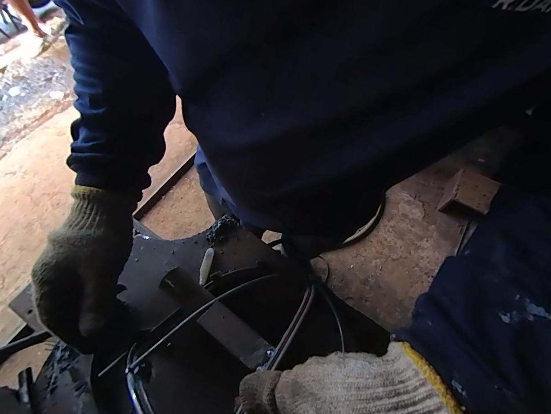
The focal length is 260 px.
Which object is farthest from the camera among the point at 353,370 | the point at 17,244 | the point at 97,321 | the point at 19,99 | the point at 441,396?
the point at 19,99

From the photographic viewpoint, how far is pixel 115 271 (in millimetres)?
257

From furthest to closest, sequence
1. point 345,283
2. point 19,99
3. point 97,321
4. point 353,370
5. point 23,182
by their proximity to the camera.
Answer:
point 19,99, point 23,182, point 345,283, point 97,321, point 353,370

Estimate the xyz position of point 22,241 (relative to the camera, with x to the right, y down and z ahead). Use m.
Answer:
(-1.252, 0.171, 1.297)

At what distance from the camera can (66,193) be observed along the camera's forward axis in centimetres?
142.4

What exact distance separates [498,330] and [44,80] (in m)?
2.830

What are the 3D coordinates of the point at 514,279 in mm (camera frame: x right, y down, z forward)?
(141, 43, 154)

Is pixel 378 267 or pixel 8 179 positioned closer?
pixel 378 267

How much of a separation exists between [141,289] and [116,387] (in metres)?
0.109

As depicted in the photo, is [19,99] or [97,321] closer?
[97,321]

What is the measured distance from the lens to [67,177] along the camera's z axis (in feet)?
4.869

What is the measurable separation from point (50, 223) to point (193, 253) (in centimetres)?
143.4

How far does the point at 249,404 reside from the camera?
0.622ft

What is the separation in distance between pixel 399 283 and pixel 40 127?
7.909 feet

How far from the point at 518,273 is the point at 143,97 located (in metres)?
0.367

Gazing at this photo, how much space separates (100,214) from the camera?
0.255m

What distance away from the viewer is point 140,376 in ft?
0.775

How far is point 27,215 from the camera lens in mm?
1385

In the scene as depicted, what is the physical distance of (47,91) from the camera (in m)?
1.940

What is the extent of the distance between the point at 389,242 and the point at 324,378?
120.8 centimetres

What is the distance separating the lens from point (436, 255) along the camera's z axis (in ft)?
3.995

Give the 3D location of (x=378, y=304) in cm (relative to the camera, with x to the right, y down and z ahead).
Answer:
(44.5, 42.1, 113.3)

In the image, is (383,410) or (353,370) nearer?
(383,410)
